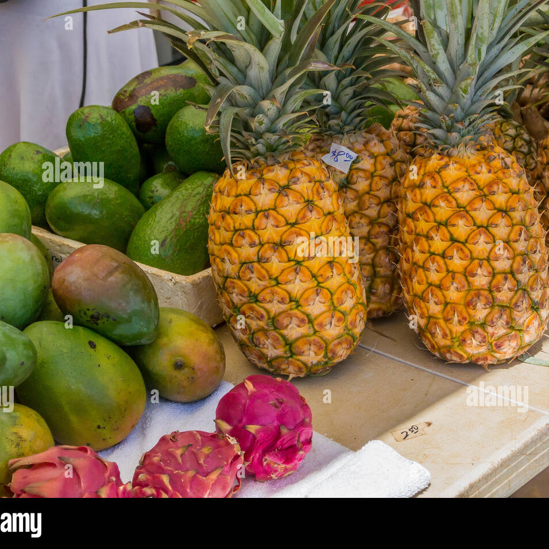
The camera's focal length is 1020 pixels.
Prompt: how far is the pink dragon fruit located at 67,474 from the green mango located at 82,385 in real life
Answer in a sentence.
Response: Measured point to point, the green mango located at 82,385 and the pink dragon fruit located at 67,474 are 0.120 metres apart.

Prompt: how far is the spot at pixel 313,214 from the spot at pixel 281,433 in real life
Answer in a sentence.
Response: Measured point to point, the spot at pixel 281,433 and the spot at pixel 313,214 are 0.228 metres apart.

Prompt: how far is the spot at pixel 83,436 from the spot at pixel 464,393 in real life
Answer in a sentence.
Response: Measured point to point, the spot at pixel 464,393 and the spot at pixel 83,436 are 0.392 metres apart.

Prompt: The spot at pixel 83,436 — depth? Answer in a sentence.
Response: The spot at pixel 83,436 is at a depth of 0.948 metres.

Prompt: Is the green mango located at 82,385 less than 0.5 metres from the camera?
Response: No.

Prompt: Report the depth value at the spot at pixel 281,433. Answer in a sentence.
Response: In this image, the depth of the spot at pixel 281,433 is roughly 0.940 metres.

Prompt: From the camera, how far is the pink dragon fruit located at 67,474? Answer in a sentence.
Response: The distance between the camera and the pink dragon fruit located at 67,474 comes out to 0.840 metres.

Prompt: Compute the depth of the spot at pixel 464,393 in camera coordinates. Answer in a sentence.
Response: The spot at pixel 464,393 lies at roughly 1.075 metres from the camera.

